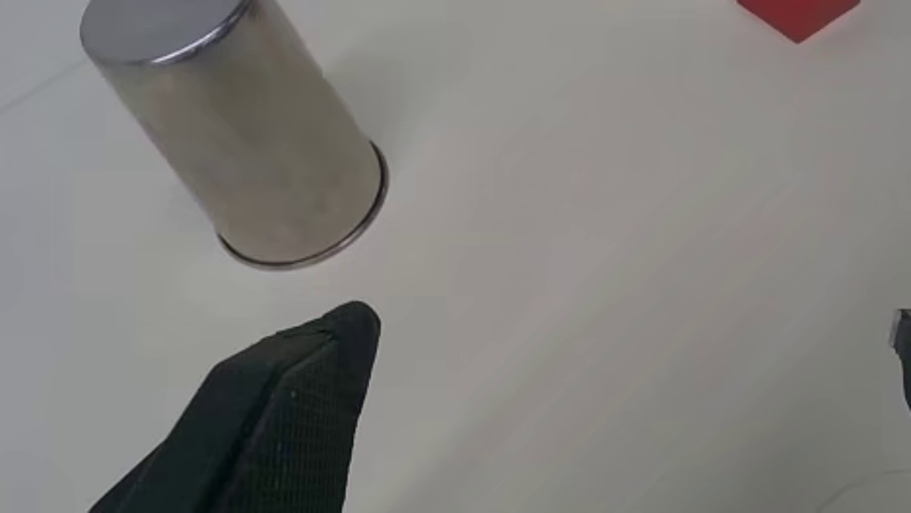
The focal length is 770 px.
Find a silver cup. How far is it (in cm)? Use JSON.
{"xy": [185, 32], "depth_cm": 18.7}
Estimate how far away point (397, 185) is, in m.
0.26
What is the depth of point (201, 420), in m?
0.07
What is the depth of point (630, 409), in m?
0.20
